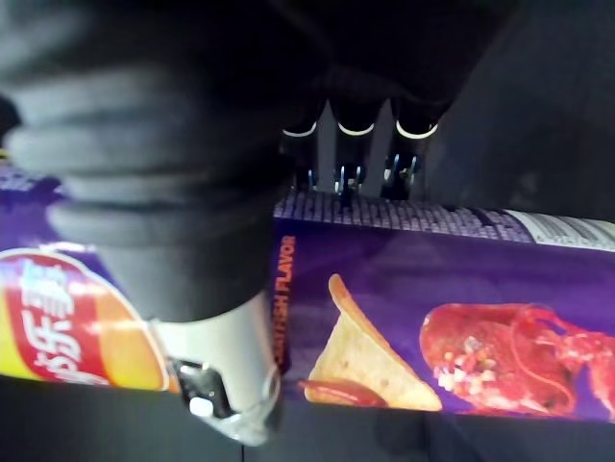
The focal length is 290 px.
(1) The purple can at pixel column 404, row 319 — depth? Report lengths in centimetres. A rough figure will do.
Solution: 9 cm
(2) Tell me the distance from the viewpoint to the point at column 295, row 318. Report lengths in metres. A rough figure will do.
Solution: 0.09 m
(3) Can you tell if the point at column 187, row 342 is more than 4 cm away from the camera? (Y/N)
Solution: Y
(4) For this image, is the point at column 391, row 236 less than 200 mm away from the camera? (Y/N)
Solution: Y
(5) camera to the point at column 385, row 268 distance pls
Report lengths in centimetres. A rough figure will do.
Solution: 9 cm
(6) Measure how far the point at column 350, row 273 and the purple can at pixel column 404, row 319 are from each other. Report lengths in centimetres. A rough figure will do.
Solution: 2 cm
